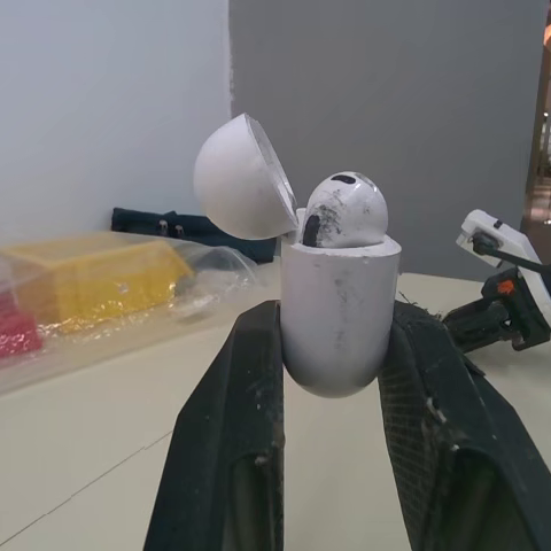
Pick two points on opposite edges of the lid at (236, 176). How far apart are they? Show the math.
True size: about 2.0 cm
Edge pixels: (215, 133), (267, 236)
Size in pixels = sqrt((267 - 215)^2 + (236 - 133)^2) = 115 px
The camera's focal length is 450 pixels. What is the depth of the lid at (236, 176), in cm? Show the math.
Distance = focal length * true size / size in pixels = 450 * 2.0 / 115 = 7.8 cm
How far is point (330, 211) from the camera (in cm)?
7.7
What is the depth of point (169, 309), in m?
0.467
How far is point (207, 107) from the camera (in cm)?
83.5
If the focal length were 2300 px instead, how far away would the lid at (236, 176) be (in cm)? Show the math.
Distance = focal length * true size / size in pixels = 2300 * 2.0 / 115 = 40.0 cm
